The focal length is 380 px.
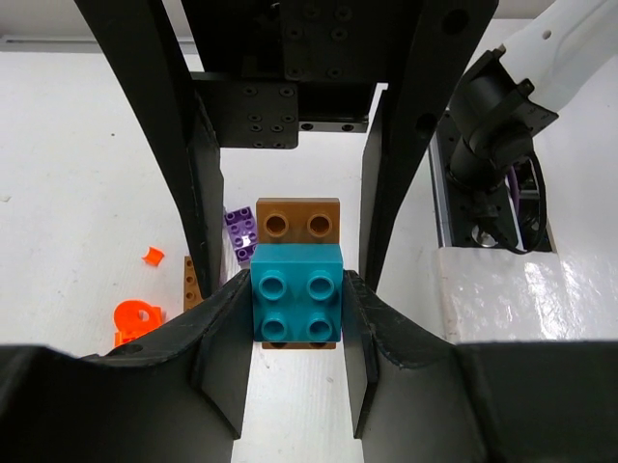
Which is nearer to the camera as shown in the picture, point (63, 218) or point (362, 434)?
point (362, 434)

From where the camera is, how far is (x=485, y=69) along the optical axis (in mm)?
334

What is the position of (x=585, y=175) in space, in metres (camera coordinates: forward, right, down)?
(0.457, 0.335, -0.076)

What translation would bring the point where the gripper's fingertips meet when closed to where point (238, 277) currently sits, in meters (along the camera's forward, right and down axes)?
(-0.015, -0.020, -0.002)

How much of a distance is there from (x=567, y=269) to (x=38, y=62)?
0.773 m

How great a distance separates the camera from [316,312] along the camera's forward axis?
0.438 feet

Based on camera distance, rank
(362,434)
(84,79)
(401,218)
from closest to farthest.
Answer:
(362,434) < (401,218) < (84,79)

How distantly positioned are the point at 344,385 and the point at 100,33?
330 millimetres

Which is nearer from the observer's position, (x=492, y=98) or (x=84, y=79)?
(x=492, y=98)

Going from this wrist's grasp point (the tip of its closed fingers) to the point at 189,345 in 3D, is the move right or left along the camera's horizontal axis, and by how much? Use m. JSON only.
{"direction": "left", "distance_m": 0.018}

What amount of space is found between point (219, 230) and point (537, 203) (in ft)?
1.338

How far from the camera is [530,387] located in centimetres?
3.1

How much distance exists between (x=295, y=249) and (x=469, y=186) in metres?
0.352

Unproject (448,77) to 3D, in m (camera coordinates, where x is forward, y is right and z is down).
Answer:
(0.120, 0.044, -0.051)

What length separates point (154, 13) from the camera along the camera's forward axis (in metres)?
0.106

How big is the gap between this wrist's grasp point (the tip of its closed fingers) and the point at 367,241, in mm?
33

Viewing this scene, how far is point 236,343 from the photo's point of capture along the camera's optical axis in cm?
10.9

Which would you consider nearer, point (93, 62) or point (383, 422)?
point (383, 422)

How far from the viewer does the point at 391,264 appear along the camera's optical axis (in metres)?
0.411

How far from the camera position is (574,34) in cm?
28.1

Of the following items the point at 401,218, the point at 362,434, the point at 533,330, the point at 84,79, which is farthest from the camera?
the point at 84,79

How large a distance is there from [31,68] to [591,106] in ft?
2.648

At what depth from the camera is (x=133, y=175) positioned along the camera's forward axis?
47.0 centimetres

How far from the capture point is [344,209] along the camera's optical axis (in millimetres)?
443

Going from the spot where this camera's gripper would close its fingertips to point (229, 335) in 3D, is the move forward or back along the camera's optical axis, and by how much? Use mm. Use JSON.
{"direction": "back", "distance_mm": 49}

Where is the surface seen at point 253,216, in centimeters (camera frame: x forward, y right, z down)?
(42.1, -6.5, -2.3)

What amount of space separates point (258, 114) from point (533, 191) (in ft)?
1.312
